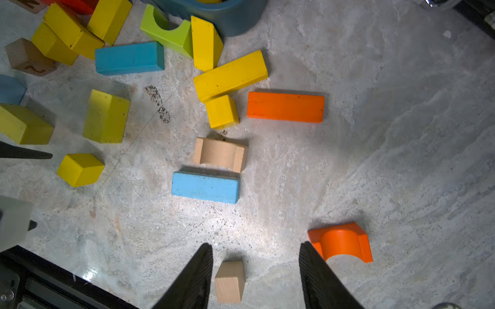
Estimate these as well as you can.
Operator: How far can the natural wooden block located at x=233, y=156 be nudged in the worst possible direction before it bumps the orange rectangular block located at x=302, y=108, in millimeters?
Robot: 34
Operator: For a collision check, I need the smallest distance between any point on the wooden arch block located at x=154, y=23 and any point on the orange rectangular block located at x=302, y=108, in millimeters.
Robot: 85
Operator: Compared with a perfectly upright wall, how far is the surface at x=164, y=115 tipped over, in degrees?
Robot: 90
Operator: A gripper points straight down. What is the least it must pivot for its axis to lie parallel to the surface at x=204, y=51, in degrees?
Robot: 45
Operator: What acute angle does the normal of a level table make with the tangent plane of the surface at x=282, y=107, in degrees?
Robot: 90
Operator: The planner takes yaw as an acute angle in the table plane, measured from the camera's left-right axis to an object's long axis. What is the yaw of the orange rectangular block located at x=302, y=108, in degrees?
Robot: 5
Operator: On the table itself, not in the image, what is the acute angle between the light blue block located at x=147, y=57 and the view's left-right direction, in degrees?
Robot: 2
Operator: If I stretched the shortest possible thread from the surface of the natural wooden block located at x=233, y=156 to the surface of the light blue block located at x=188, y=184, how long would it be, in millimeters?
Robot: 11
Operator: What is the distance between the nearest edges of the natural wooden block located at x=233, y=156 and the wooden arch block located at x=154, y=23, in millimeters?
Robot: 97
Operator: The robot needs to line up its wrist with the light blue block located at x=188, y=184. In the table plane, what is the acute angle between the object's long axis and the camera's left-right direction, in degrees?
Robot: 6
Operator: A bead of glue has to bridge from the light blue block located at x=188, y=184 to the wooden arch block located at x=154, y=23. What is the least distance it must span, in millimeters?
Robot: 136
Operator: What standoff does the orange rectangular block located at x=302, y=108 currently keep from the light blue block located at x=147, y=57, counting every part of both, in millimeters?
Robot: 120
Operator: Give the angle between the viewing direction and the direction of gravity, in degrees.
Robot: 7
